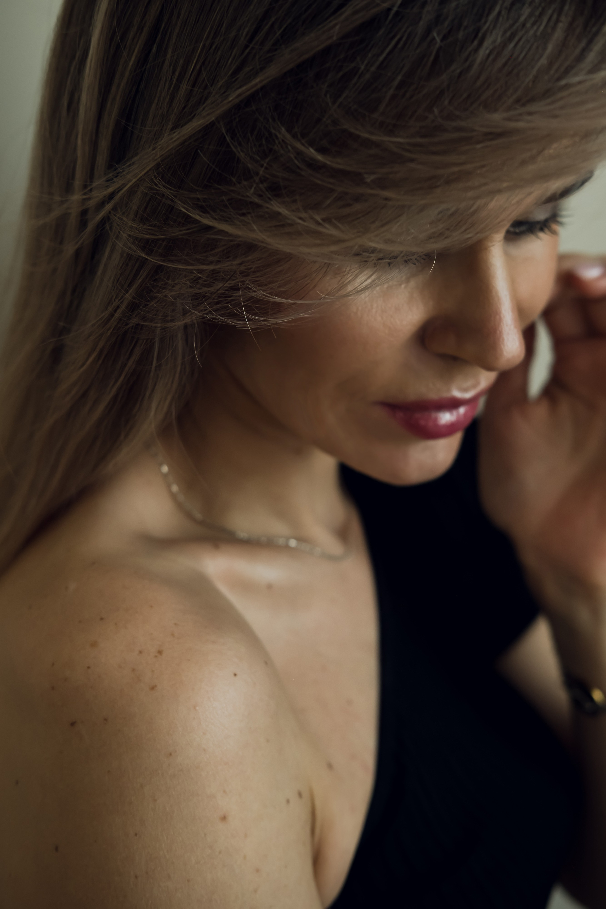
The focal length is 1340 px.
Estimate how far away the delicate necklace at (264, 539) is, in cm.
66.0
